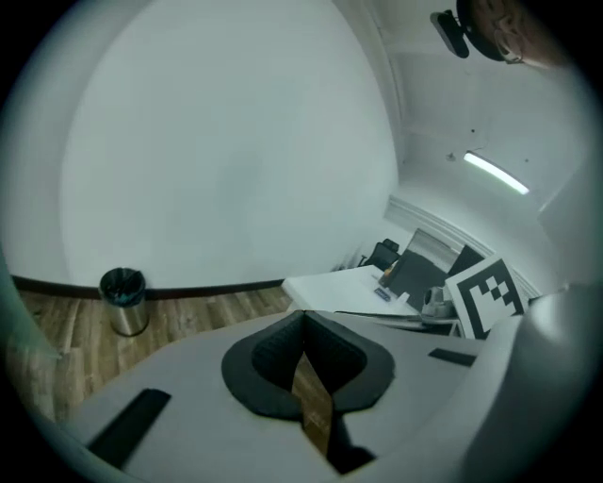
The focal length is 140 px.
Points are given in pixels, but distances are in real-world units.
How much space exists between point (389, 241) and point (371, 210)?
75.2 centimetres

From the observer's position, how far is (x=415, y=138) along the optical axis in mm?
2172

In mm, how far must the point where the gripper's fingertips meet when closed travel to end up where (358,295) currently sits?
429

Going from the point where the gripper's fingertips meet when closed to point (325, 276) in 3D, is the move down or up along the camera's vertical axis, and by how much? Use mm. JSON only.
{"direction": "down", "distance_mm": 71}

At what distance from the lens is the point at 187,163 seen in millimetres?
517

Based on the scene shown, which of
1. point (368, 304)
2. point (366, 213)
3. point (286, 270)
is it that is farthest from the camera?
point (366, 213)

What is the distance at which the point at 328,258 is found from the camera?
7.010ft

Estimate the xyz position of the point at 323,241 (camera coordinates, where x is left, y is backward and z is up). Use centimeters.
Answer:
(-26.2, -177.9, -1.6)

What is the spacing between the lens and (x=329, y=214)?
1.555 metres

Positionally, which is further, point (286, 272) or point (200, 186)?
point (286, 272)

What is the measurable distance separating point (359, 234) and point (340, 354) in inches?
106.51

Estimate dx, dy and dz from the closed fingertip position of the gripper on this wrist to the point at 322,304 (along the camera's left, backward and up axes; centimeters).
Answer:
(-4.0, -21.8, -10.2)

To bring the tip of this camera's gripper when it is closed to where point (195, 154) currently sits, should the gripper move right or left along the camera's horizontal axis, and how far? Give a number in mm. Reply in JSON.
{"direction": "left", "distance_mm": 521}

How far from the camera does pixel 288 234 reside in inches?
50.16

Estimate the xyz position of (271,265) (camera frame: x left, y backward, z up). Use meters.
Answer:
(0.296, -1.327, -0.237)

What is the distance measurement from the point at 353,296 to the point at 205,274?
0.957 m

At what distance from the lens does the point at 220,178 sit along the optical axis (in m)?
0.669

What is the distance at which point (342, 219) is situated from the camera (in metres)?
1.819

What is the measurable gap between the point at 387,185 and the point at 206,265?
309.0 cm

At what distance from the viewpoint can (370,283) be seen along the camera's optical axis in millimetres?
674

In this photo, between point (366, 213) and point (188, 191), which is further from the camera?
point (366, 213)

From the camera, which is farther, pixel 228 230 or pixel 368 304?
pixel 228 230

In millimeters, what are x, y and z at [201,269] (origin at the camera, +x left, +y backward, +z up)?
(688, -835, -194)

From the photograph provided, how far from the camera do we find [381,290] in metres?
0.609

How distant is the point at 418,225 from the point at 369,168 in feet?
7.771

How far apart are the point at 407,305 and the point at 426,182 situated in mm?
3530

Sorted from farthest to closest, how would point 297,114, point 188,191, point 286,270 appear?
point 286,270, point 297,114, point 188,191
